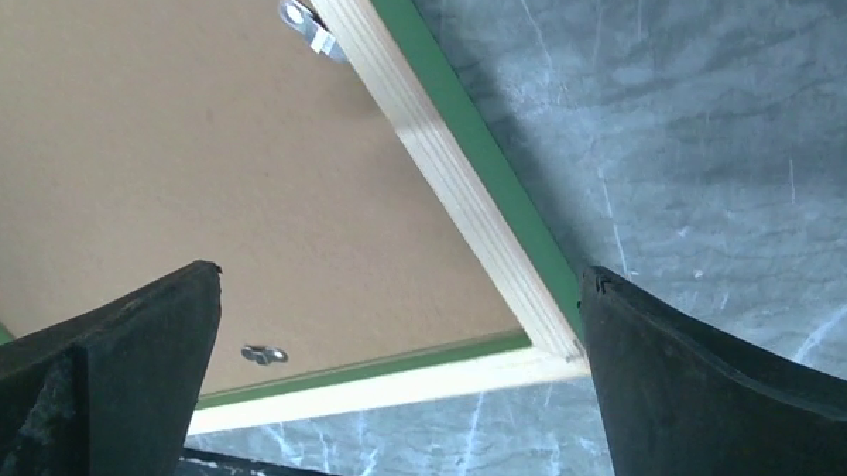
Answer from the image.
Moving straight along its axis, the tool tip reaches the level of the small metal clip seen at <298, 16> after 67 mm.
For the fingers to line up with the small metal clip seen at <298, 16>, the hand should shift 29 mm left.
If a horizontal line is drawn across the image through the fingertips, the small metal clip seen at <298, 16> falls above it.
